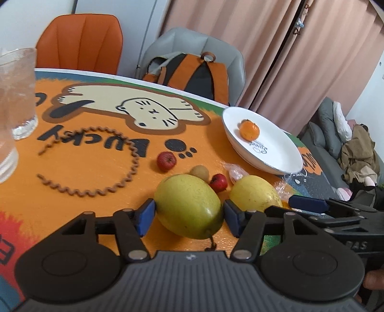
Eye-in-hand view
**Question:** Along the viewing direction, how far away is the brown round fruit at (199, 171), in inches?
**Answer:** 9.3

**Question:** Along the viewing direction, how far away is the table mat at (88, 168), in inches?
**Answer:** 7.9

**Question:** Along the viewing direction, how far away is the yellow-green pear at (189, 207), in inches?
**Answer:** 5.0

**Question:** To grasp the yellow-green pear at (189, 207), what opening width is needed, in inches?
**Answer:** 2.3

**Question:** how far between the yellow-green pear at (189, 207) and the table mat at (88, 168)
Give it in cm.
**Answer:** 15.1

